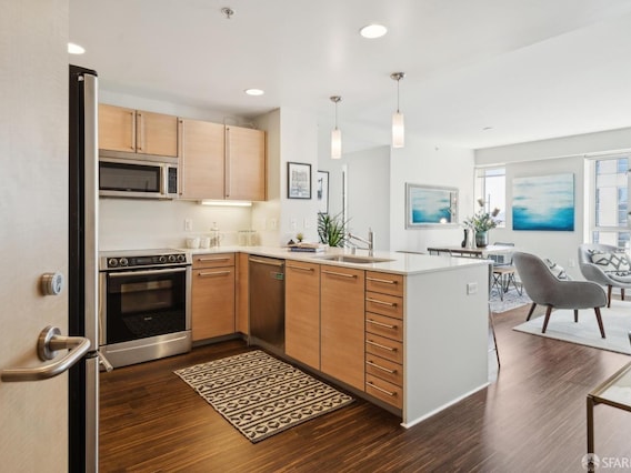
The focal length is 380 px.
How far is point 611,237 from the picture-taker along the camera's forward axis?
21.2 feet

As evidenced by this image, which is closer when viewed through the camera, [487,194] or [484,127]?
[484,127]

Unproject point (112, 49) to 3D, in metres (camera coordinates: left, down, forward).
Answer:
(1.49, -1.38, 2.77)

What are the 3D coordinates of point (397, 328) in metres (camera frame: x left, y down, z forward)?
(-0.49, 0.55, 2.34)

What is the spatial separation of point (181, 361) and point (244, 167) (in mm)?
2106

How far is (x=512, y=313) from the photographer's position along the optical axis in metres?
5.15

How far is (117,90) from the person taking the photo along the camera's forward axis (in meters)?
3.64

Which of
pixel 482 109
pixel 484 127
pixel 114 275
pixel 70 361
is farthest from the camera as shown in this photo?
pixel 484 127

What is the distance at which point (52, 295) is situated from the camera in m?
0.77

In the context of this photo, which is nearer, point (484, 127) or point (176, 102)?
point (176, 102)

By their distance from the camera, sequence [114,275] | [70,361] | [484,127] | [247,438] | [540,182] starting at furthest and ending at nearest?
1. [540,182]
2. [484,127]
3. [114,275]
4. [247,438]
5. [70,361]

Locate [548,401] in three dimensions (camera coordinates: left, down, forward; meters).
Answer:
(-1.57, 1.12, 2.66)

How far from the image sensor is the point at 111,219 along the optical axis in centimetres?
367

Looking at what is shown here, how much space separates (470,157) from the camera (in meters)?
7.70

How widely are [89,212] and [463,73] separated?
3.56 m

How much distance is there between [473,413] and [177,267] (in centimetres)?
262

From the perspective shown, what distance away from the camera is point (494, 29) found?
2.54 metres

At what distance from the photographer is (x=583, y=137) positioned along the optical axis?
6.40 meters

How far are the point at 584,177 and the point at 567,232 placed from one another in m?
0.96

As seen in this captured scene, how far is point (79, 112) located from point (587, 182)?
7.62 meters

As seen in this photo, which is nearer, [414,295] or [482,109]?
[414,295]

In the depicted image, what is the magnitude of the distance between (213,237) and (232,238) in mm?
258

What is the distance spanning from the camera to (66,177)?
82 centimetres
